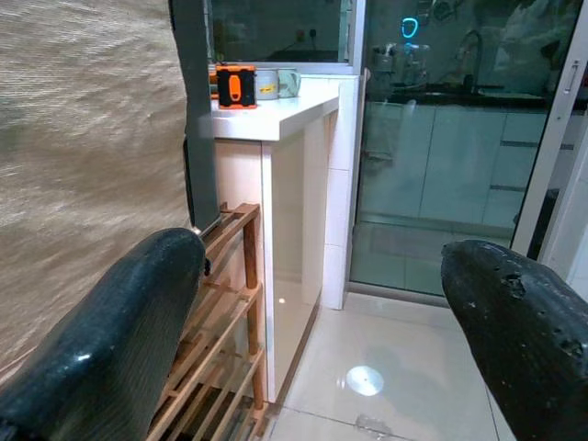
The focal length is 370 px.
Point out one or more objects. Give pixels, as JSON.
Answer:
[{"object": "white counter", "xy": [276, 115]}]

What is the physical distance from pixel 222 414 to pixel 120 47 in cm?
66.6

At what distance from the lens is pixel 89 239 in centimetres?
33.8

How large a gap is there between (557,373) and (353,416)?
100.5 centimetres

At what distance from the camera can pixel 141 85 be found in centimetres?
37.6

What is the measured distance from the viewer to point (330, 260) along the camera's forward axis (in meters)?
1.229

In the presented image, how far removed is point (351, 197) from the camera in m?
1.163

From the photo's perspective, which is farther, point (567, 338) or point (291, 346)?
point (291, 346)

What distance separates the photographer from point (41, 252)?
0.971ft

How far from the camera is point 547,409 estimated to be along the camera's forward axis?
0.063 meters

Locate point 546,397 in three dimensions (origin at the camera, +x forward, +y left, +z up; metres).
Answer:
(0.063, -0.043, -0.031)

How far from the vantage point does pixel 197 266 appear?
94 millimetres

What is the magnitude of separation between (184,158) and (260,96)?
1.795 feet

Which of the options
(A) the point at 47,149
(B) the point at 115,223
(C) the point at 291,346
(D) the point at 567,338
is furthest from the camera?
(C) the point at 291,346

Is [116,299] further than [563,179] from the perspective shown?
No

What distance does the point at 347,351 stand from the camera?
3.639 feet

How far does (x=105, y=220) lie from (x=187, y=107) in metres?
0.191

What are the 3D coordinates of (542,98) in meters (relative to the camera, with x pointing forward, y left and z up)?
(1.071, -0.718, 0.343)
